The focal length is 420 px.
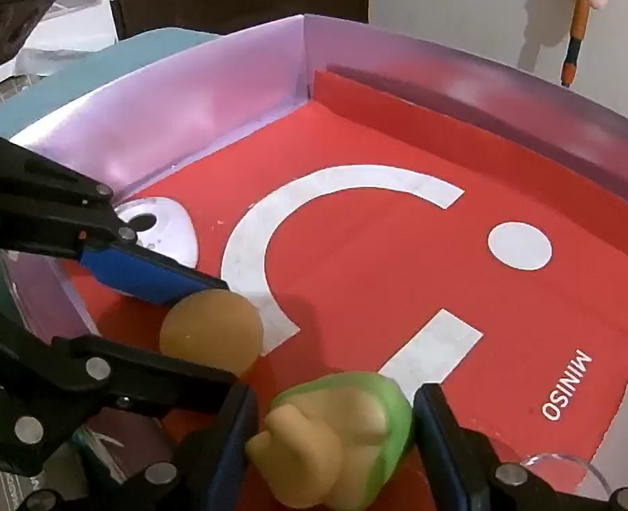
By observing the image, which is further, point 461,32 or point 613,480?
point 461,32

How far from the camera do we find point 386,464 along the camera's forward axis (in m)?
0.093

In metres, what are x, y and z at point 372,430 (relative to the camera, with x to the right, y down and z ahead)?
(0.014, 0.041, 0.092)

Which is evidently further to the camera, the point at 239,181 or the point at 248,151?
the point at 248,151

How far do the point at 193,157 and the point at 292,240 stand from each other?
10.1cm

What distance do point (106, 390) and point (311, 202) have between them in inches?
5.74

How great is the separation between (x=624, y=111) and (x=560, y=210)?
3.163 ft

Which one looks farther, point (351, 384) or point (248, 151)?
point (248, 151)

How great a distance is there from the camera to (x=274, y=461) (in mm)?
92

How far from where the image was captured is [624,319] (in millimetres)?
148

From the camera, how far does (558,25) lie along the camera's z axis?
82.2 cm

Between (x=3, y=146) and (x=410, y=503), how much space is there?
0.200 metres

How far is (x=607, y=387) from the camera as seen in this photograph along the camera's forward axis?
0.423 feet

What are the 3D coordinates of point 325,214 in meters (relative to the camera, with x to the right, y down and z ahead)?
(0.005, -0.020, 0.211)

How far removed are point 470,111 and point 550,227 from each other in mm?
78

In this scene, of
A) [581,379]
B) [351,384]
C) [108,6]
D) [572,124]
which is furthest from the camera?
[108,6]

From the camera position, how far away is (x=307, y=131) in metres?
0.266

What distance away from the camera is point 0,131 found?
36.2cm

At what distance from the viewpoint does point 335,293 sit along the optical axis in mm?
176

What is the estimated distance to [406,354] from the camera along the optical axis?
0.153 m

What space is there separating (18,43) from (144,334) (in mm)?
122

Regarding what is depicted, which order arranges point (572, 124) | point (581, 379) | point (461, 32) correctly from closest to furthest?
1. point (581, 379)
2. point (572, 124)
3. point (461, 32)

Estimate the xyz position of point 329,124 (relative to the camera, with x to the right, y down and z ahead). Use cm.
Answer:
(0.9, -8.7, 27.1)
